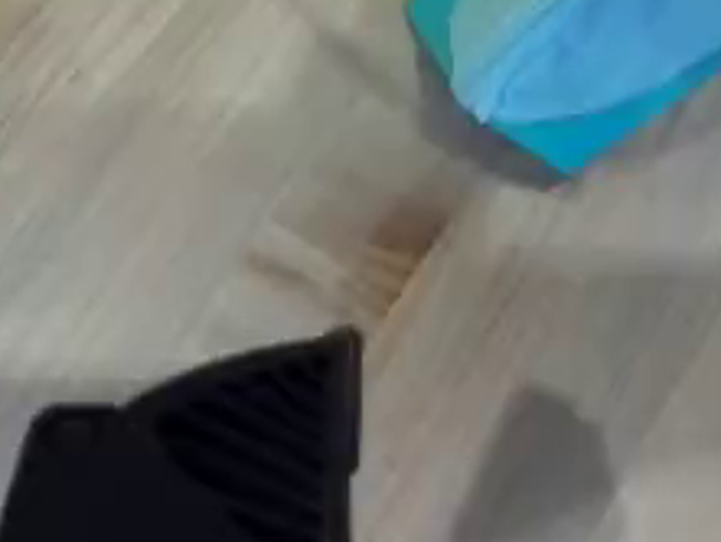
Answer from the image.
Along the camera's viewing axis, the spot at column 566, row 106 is 13.7 in out.
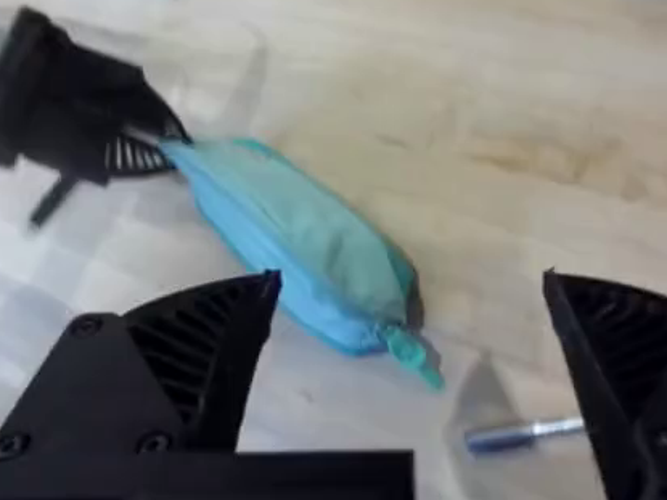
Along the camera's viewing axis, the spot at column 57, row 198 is 24.2 in out.
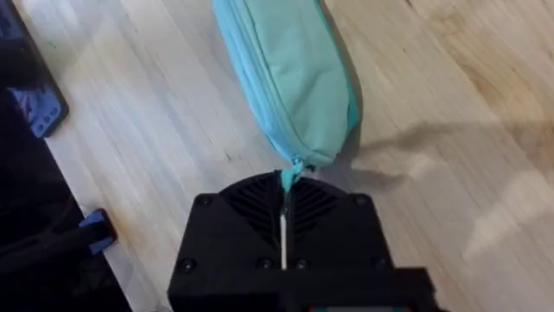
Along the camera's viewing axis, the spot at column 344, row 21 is 10.5 in out.
